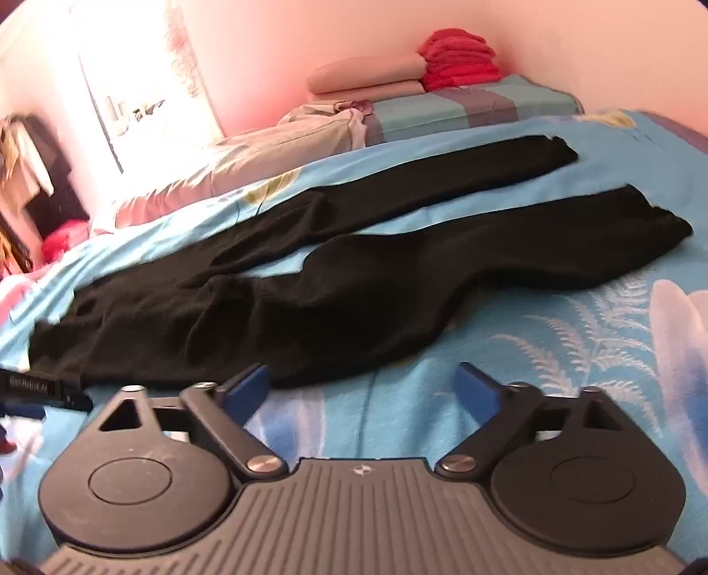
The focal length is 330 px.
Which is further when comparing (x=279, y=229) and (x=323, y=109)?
(x=323, y=109)

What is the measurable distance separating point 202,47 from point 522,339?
70.25 inches

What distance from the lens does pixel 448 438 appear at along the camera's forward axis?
129 millimetres

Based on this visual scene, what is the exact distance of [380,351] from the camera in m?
0.177

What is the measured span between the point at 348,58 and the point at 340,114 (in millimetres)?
515

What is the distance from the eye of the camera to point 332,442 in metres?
0.147

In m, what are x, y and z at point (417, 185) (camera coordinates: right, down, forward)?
(0.060, -0.108, 0.337)

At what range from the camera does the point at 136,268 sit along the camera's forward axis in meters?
0.426

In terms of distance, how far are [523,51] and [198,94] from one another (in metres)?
1.521

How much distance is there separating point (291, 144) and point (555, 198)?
32.22 inches

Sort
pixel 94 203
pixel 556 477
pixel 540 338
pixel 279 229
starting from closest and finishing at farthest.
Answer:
pixel 556 477 → pixel 540 338 → pixel 279 229 → pixel 94 203

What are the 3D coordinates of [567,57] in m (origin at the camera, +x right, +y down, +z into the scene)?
(0.667, -0.741, 0.711)

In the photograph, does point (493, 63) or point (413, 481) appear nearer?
point (413, 481)

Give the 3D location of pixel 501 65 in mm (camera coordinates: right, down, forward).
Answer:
(633, -1003, 1145)

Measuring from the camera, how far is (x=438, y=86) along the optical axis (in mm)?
1131

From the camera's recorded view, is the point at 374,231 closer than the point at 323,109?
Yes

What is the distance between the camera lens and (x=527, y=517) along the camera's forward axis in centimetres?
3.9

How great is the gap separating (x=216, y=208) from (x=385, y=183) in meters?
0.290

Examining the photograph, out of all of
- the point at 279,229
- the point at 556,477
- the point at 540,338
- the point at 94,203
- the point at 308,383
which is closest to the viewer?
the point at 556,477

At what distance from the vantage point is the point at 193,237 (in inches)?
17.62

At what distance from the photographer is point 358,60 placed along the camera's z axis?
1.091 metres

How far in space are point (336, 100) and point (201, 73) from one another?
0.786m

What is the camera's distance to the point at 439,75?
43.91 inches
